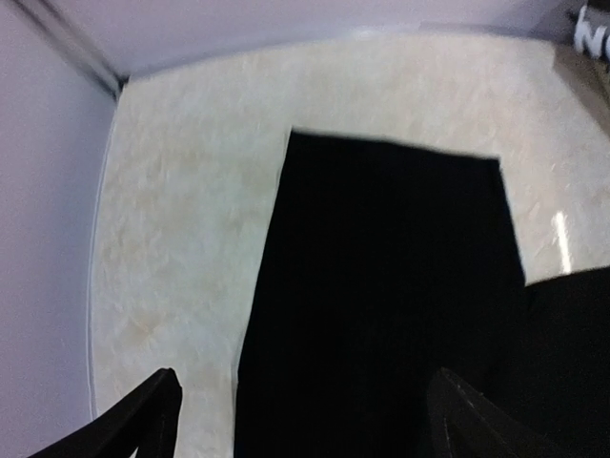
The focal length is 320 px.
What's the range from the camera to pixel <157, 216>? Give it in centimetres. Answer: about 29.2 cm
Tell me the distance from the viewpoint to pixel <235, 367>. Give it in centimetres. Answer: about 24.6 cm
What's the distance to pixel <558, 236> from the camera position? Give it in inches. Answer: about 8.9 in
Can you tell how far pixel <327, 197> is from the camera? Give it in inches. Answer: about 10.4 in
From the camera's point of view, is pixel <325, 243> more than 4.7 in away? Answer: yes
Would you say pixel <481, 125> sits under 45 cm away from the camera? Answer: yes
